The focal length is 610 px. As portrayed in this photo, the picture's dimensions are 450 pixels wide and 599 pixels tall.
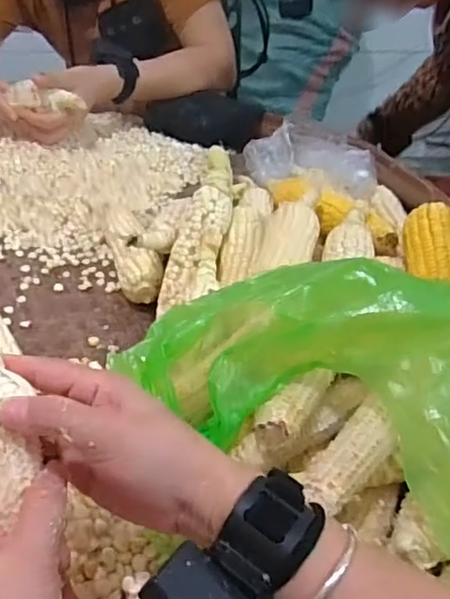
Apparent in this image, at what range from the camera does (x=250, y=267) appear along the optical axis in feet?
2.077

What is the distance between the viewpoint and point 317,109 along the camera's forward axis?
84.47 inches

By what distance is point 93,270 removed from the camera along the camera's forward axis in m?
0.731

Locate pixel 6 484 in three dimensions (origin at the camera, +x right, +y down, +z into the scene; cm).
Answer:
(-11.4, 9.7, 30.9)

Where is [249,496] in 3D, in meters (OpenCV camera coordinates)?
(0.013, 0.102, 0.313)

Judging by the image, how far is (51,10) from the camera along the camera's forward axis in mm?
1189

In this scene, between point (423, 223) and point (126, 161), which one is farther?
point (126, 161)

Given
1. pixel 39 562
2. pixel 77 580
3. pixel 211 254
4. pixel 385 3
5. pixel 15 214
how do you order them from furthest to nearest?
pixel 385 3 > pixel 15 214 > pixel 211 254 > pixel 77 580 > pixel 39 562

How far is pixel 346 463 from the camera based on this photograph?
37.4 centimetres

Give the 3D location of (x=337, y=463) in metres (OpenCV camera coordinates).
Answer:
(0.068, 0.100, 0.373)

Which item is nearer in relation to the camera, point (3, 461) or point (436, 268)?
point (3, 461)

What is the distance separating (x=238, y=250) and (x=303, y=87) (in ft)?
5.106

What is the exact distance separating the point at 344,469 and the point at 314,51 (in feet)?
6.184

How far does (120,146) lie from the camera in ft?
3.111

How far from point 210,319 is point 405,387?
0.140 meters

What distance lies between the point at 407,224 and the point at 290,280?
0.974 ft

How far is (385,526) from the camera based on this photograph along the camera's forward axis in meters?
0.395

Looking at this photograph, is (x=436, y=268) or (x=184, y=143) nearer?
(x=436, y=268)

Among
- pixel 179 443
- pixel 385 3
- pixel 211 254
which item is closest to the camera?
pixel 179 443

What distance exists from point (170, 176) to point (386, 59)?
171.7 centimetres

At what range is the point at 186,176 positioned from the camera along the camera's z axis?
2.938 feet

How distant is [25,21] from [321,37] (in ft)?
3.544

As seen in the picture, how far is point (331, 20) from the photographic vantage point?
1973 millimetres
